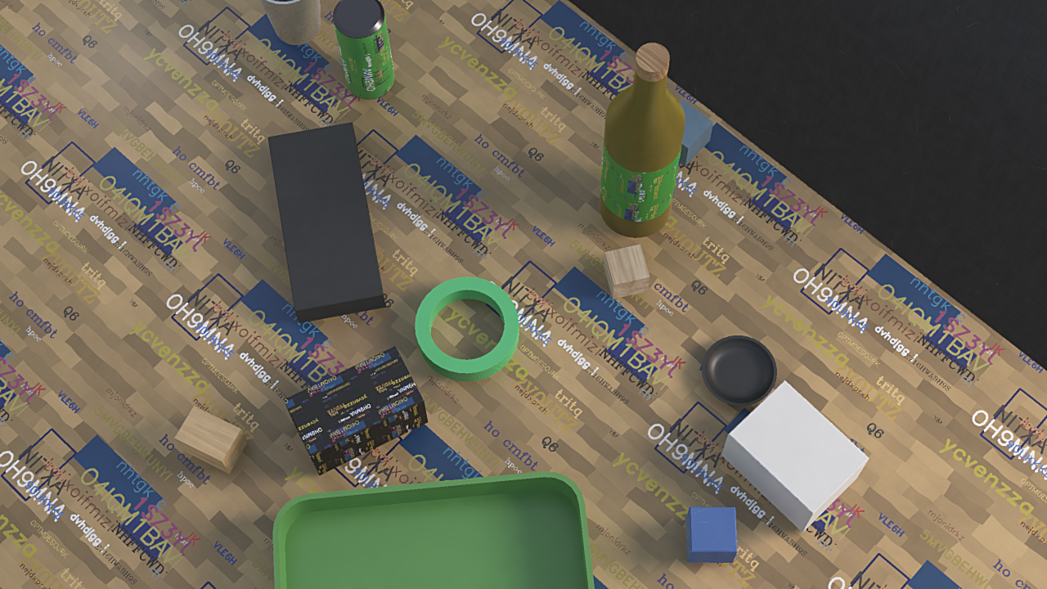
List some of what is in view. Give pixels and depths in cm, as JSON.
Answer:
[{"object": "cube", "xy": [626, 272], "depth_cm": 169.1}]

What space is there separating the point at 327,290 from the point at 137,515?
0.290 meters

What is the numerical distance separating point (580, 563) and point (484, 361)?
0.727ft

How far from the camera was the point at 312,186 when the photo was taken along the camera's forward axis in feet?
5.694

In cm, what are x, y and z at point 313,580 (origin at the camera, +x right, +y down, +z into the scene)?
(-20.2, 27.5, 160.7)

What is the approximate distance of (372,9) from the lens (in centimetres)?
170.1

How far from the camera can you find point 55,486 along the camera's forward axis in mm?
1649

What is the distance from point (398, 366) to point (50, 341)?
0.373 meters

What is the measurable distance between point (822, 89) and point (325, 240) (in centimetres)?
82.2

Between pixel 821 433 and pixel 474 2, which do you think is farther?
pixel 474 2

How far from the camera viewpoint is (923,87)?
2.051 metres

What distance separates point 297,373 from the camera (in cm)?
169.2

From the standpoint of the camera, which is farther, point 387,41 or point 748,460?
point 387,41

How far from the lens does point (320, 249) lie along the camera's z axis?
5.603 feet

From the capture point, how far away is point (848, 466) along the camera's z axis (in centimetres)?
157.8

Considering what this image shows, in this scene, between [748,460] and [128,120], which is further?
[128,120]

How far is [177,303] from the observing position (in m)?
1.723

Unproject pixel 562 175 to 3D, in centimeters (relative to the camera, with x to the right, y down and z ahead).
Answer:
(4.1, -12.6, 177.6)
